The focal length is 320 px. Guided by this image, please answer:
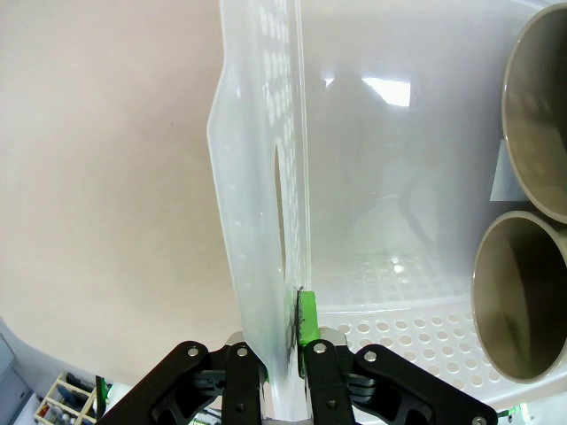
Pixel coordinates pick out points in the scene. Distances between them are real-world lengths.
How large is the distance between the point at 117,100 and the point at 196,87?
0.173 feet

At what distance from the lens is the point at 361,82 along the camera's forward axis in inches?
5.93

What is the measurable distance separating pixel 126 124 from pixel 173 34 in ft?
0.20

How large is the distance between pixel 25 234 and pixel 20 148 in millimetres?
91

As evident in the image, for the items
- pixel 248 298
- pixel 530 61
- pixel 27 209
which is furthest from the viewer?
pixel 27 209

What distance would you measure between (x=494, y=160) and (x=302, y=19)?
13.6cm

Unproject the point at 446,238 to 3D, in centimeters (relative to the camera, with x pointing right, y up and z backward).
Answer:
(10.6, -1.5, -19.0)

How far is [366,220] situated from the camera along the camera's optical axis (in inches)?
7.41

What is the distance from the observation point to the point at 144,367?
300 mm

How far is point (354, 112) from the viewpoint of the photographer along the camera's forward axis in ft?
0.52

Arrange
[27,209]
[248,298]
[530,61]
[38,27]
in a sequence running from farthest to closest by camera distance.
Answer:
[27,209] > [38,27] > [530,61] > [248,298]

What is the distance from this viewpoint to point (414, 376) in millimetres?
83

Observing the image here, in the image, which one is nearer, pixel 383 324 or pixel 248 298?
pixel 248 298

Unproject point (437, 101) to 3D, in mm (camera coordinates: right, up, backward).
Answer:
(82, 61, -150)

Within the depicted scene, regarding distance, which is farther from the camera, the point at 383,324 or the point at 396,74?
the point at 383,324

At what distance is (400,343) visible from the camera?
18.8 centimetres

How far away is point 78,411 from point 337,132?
3.39 m

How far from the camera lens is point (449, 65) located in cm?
14.0

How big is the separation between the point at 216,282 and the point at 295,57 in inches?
6.12

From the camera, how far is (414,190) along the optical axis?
177mm

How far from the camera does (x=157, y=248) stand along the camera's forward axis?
0.21 meters

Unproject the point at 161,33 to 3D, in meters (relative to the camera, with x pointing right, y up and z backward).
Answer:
(-0.065, 0.098, -0.143)

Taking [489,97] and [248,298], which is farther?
[489,97]
